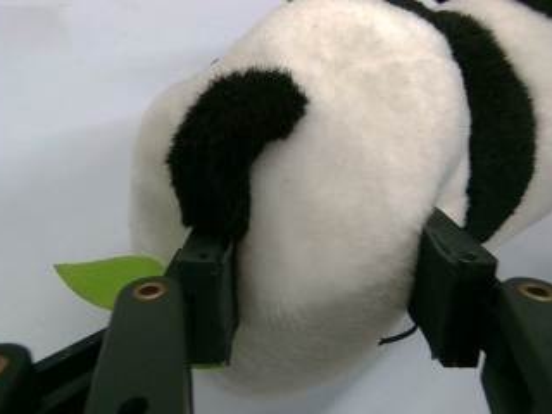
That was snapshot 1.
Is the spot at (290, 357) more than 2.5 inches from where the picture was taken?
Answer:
Yes
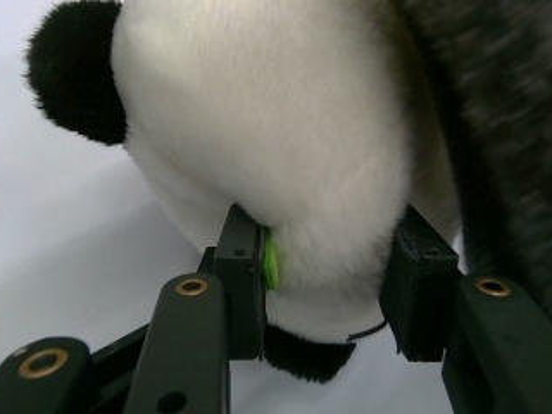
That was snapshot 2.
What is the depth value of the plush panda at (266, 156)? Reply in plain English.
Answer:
Along the camera's viewing axis, the plush panda at (266, 156) is 3 inches out.
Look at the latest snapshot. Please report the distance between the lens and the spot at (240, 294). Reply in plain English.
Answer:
Along the camera's viewing axis, the spot at (240, 294) is 3 inches out.
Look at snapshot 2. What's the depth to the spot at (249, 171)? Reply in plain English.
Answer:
The spot at (249, 171) lies at roughly 3 inches from the camera.
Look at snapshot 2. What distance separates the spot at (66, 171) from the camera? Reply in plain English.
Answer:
In camera coordinates, the spot at (66, 171) has a depth of 7 inches.
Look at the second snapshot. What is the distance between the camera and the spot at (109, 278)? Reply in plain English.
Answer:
The camera's distance to the spot at (109, 278) comes out to 6 inches.
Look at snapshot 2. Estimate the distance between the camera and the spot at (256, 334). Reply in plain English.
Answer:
The depth at the spot at (256, 334) is 3 inches.
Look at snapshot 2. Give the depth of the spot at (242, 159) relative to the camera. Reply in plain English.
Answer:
In camera coordinates, the spot at (242, 159) has a depth of 3 inches.
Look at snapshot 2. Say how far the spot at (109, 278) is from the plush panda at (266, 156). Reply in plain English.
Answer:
The 3D distance between the spot at (109, 278) and the plush panda at (266, 156) comes to 4 inches.
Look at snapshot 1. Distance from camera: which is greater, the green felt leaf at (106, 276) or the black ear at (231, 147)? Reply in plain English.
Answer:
Between the green felt leaf at (106, 276) and the black ear at (231, 147), the more distant from the lens is the green felt leaf.
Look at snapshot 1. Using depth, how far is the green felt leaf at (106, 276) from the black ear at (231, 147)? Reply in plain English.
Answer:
Measured point to point, the green felt leaf at (106, 276) and the black ear at (231, 147) are 3 inches apart.
